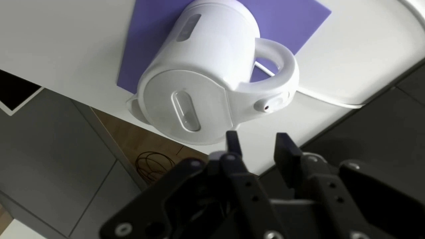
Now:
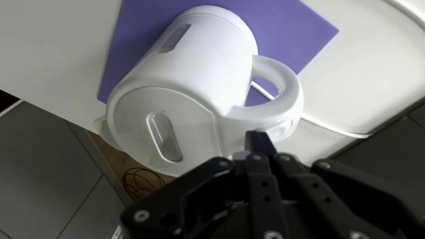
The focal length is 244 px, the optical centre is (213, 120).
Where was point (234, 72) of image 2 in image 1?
[240, 54]
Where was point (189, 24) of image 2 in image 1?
[199, 14]
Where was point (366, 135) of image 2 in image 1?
[360, 106]
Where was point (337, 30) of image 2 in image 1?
[330, 11]
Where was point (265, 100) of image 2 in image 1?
[266, 76]
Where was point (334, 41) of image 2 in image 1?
[328, 21]
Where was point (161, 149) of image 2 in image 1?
[182, 121]
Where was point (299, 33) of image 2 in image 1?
[296, 16]
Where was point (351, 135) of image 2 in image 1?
[345, 106]
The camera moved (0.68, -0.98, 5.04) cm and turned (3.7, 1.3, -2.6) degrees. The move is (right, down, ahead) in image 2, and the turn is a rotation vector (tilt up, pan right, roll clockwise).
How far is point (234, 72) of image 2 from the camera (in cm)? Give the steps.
Same point in image 1: (240, 54)
Lens distortion: small
Without the rotation = (240, 54) rotated by (-3.7, -1.3, 2.6) degrees = (237, 72)
Parallax in x = 237 - 234 = 3 px, too small to triangulate
Estimated depth ≈ 23.6 cm
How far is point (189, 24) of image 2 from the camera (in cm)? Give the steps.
Same point in image 1: (199, 14)
Lens distortion: small
Without the rotation = (199, 14) rotated by (-3.7, -1.3, 2.6) degrees = (198, 31)
Parallax in x = 198 - 189 = 9 px, too small to triangulate
Estimated depth ≈ 26.4 cm
